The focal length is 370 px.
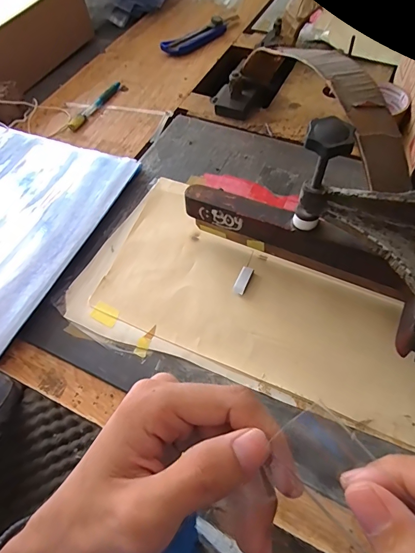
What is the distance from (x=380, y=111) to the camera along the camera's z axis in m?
0.365

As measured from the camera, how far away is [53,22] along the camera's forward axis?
646 millimetres

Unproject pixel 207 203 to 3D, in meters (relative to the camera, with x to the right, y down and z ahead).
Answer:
(0.000, -0.074, 0.377)

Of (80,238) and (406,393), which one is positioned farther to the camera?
(80,238)

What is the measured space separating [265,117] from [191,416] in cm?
52.6

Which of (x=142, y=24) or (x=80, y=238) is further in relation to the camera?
(x=142, y=24)

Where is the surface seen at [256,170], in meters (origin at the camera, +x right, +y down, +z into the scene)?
(0.067, -0.144, 0.501)

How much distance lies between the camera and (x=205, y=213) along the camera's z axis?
0.387 meters

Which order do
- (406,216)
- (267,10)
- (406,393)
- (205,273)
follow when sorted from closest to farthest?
(406,216) < (406,393) < (205,273) < (267,10)

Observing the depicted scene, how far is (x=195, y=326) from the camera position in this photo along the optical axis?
372 millimetres

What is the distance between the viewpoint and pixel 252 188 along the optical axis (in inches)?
18.81

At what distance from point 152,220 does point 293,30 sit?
42.2 cm

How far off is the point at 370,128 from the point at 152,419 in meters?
0.335

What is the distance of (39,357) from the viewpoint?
1.214 feet

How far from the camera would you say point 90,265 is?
42.5 cm

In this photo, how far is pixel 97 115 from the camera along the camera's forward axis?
0.599 meters

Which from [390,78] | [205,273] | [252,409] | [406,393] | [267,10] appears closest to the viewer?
[252,409]

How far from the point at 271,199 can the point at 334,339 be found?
7.81 inches

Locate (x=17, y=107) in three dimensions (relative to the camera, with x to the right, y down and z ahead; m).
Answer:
(-0.304, -0.271, 0.591)

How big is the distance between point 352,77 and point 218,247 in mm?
224

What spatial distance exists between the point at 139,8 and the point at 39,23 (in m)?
0.255

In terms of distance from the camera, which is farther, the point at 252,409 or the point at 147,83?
the point at 147,83

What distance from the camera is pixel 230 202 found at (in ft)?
1.230
